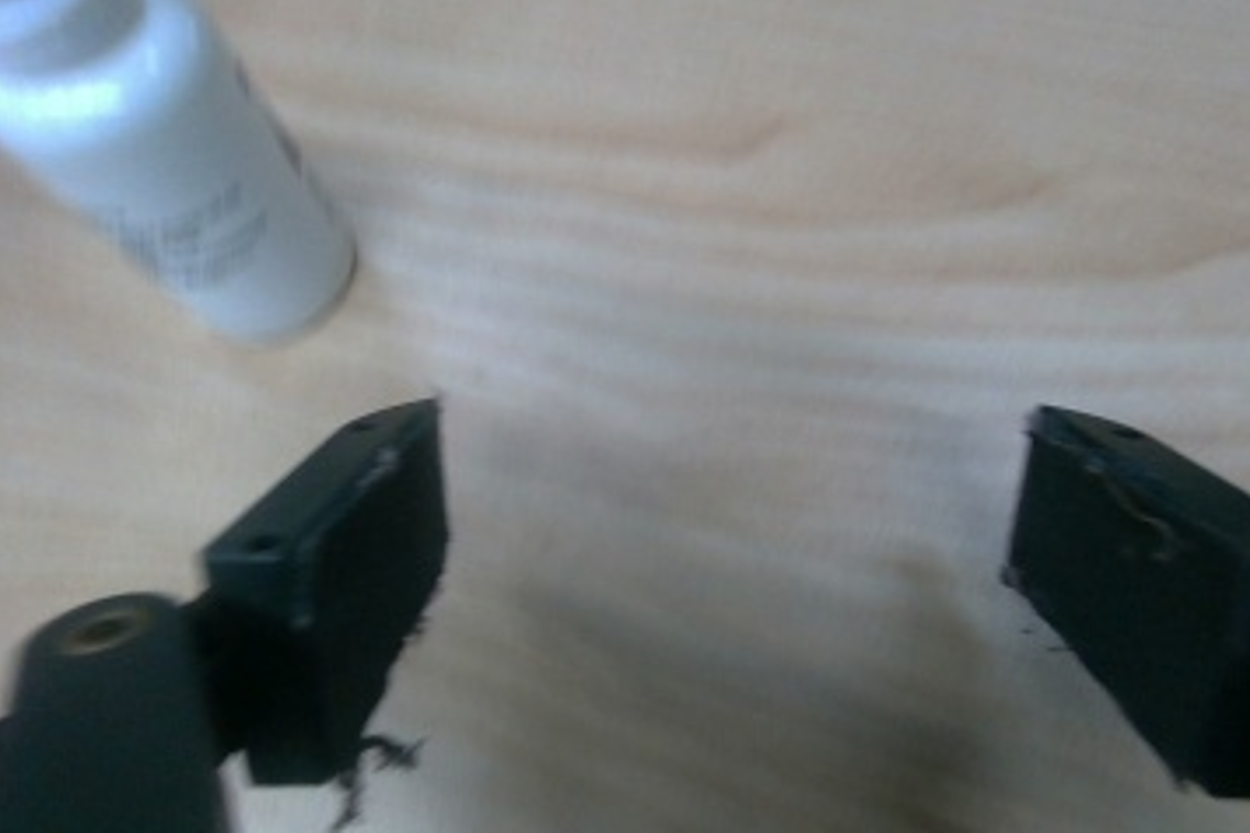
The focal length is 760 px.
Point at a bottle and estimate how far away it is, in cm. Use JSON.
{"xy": [159, 159], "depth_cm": 9.8}
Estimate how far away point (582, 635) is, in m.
0.113
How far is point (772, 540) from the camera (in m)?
0.117
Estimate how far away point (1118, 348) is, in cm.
12.9
